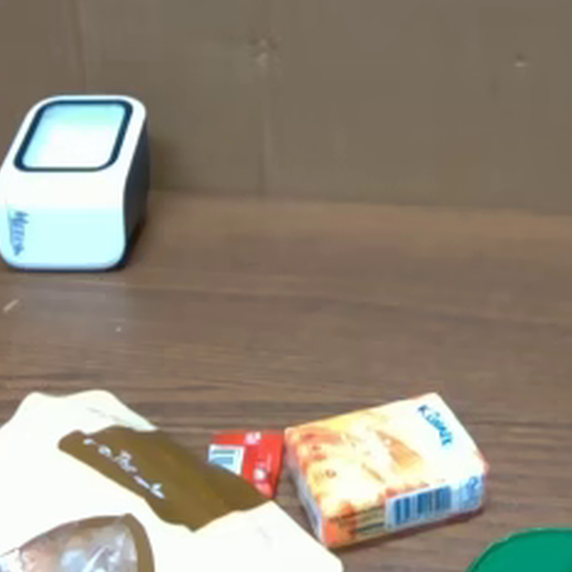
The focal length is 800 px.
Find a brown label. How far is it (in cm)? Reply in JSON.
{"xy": [187, 489], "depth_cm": 31.8}
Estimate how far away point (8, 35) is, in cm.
64.8
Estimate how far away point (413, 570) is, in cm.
31.1
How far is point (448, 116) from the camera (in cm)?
59.8
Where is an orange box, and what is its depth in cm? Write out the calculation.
Location: (384, 462)
Edges: (297, 492), (475, 447)
Size in pixels = sqrt((475 - 297)^2 + (492 - 447)^2) = 184 px
Actual size: about 7.7 cm
Depth = focal length * actual size / size in pixels = 800 * 7.7 / 184 = 33.5 cm
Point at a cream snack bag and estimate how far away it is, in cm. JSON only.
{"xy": [116, 556], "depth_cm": 27.8}
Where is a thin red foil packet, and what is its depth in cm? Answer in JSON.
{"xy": [249, 452], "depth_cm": 36.4}
